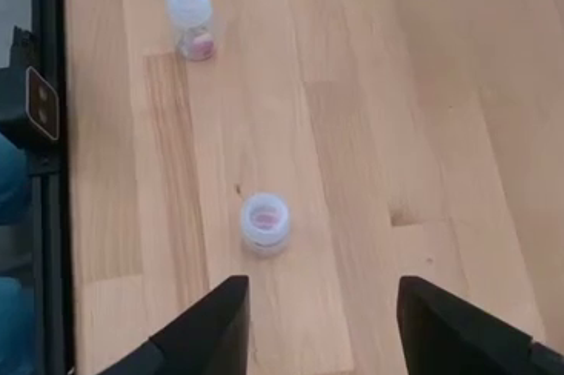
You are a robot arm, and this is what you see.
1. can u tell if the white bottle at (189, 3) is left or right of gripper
left
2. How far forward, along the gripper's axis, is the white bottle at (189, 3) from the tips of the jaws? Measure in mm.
293 mm
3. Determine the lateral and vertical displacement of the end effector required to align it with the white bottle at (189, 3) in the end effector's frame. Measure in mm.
79 mm to the left, 70 mm up
